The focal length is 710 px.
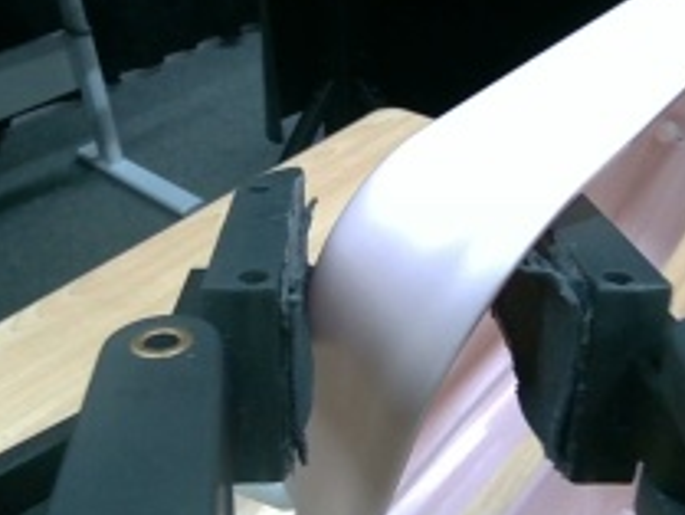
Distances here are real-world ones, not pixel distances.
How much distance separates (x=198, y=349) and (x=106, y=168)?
1.91 m

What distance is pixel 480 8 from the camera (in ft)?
4.29

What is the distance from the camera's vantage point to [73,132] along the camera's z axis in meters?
2.11

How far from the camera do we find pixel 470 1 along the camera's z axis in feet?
4.32

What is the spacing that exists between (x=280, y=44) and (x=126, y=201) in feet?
1.95

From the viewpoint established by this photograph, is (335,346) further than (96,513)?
Yes

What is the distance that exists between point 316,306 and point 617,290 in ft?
0.13

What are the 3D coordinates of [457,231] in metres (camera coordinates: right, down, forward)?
(0.014, -0.003, 0.086)

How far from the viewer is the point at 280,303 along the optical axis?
0.262ft

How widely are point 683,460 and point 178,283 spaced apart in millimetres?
483

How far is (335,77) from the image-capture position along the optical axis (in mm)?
1582

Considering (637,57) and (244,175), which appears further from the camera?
(244,175)

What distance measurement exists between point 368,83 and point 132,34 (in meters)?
1.09

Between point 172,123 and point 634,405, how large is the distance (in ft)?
7.13

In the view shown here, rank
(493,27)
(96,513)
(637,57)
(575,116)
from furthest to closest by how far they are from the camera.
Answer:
1. (493,27)
2. (637,57)
3. (575,116)
4. (96,513)

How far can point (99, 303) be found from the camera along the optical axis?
1.700 ft

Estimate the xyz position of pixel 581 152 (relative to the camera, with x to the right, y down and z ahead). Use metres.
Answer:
(0.032, -0.014, 0.095)

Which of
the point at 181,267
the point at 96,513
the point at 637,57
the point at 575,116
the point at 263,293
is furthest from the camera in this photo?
the point at 181,267

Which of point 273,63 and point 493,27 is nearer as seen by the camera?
point 493,27

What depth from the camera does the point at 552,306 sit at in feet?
0.28

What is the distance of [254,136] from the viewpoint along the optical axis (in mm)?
2067

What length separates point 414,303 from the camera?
0.09 meters

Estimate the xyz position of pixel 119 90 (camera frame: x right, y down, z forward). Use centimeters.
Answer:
(-73.4, -55.2, 234.2)
